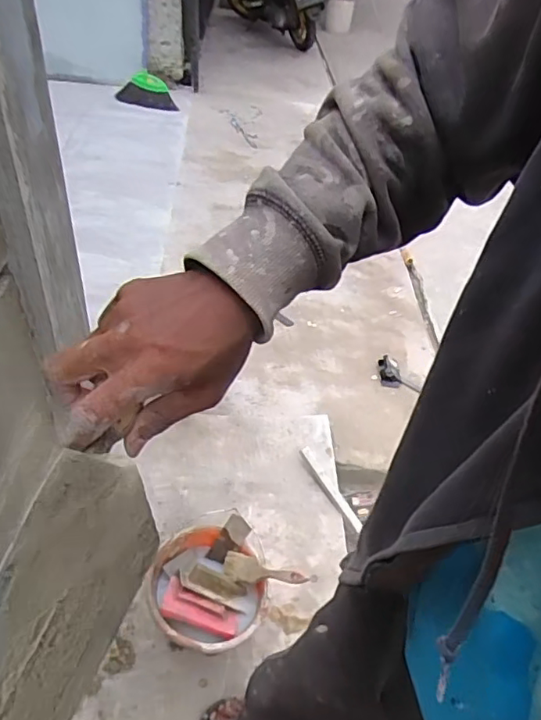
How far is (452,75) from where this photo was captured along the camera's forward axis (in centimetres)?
32.4

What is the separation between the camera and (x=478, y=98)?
319mm

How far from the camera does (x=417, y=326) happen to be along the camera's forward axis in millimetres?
1970

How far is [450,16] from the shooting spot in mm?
320

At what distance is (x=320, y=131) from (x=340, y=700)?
588 millimetres

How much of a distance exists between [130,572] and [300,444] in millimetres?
1184

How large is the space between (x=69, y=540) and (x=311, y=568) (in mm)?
1085

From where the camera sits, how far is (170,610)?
1023mm

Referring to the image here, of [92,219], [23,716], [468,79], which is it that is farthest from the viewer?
[92,219]

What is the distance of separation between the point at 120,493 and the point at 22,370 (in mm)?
686

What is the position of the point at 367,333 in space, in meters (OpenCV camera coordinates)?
(0.327, -0.088, 1.885)

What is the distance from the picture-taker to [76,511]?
0.265m

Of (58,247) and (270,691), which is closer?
(270,691)

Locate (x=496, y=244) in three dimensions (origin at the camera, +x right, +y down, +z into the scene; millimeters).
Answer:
(112, -57, 278)

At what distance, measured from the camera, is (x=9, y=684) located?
0.229m

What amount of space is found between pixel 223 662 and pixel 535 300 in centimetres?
108.5

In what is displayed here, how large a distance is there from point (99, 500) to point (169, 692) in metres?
0.952

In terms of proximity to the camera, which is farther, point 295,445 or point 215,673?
point 295,445

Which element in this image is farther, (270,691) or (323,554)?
(323,554)

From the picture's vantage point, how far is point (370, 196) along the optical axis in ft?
1.167

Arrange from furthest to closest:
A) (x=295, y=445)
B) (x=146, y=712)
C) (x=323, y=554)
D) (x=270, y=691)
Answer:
(x=295, y=445) > (x=323, y=554) > (x=146, y=712) > (x=270, y=691)

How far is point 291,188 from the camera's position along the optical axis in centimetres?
34.5

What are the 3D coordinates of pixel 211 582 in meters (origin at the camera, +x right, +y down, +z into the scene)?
(-0.113, 0.429, 1.078)
